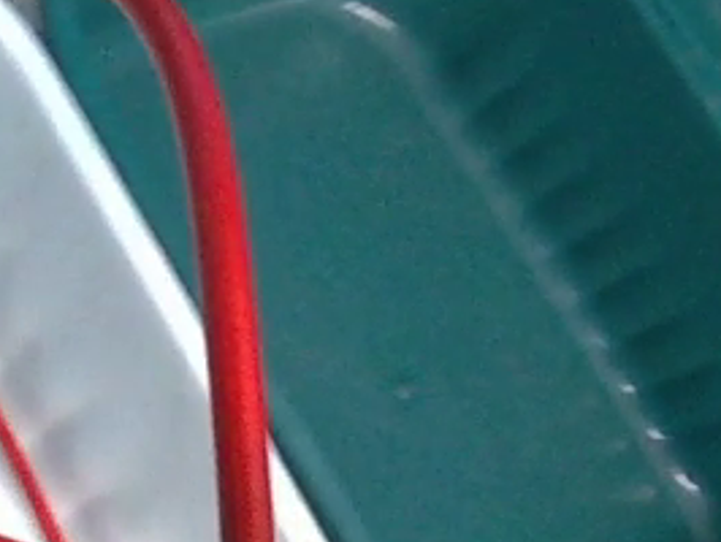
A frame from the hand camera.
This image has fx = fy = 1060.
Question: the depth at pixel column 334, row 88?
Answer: 11.5 in

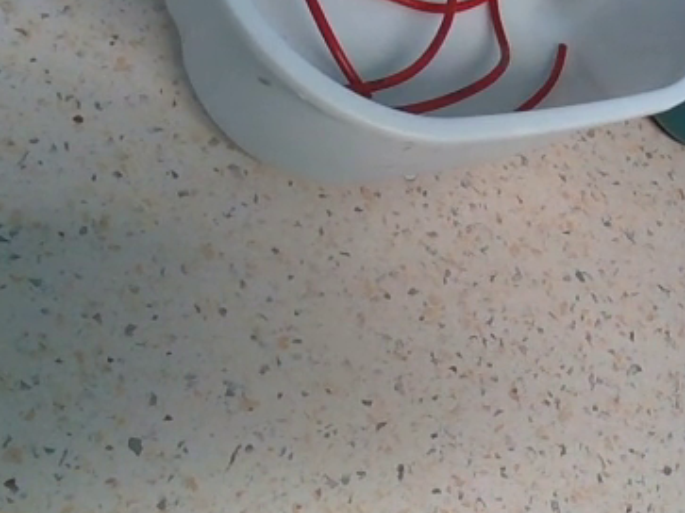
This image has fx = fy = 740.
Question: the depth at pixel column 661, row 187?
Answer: 11.0 in

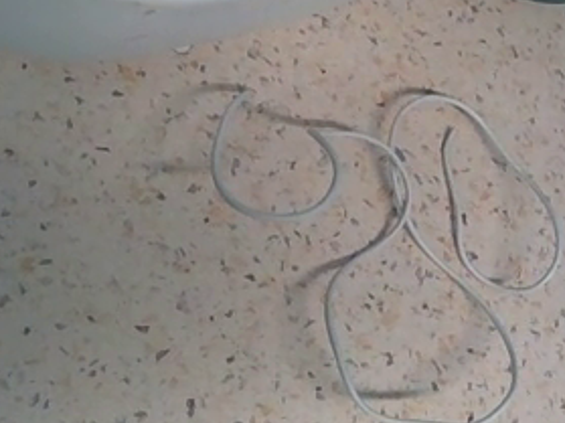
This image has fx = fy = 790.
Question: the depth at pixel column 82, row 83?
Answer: 7.7 in

